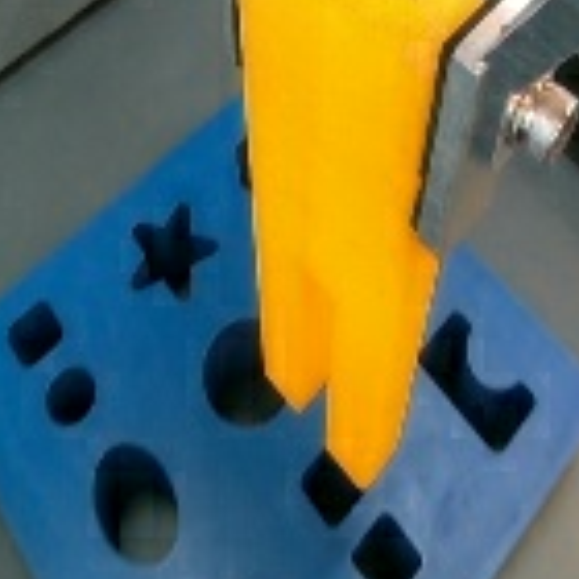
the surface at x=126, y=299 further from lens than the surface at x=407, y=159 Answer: yes
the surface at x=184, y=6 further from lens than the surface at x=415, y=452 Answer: yes
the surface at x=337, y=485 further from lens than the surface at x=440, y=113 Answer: yes
